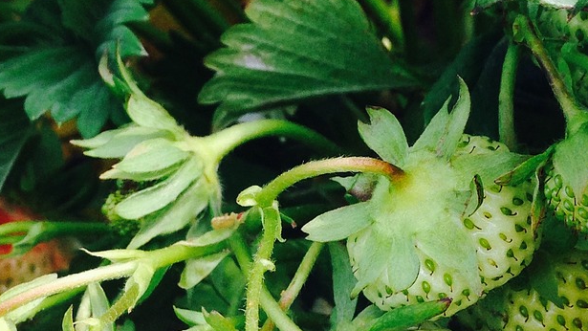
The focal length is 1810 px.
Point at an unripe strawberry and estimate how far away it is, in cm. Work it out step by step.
Pixel: (434, 214)
Edges: (356, 269), (522, 158)
Apparent size = √((522 - 356)² + (269 - 158)²) = 200 px
Real size ≈ 2.9 cm
Distance from the camera = focal length × real size / apparent size = 1810 × 2.9 / 200 = 26.2 cm
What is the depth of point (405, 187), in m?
0.261
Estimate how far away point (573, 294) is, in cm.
27.1
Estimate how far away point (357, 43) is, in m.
0.331
